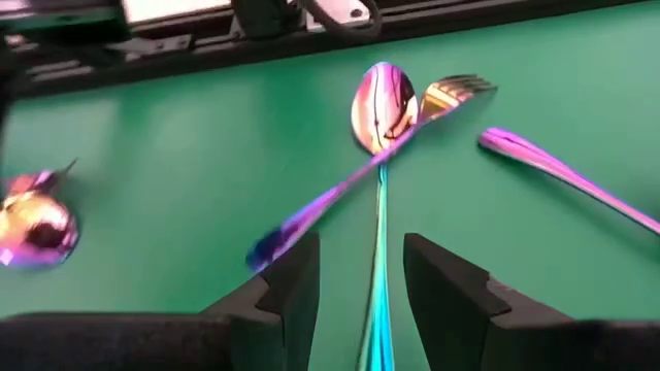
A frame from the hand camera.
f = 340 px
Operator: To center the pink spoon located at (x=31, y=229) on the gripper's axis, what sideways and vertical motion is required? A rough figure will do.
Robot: Move 194 mm left and 39 mm down.
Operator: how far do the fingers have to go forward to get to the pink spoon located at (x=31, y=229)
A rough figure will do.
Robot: Something like 84 mm.
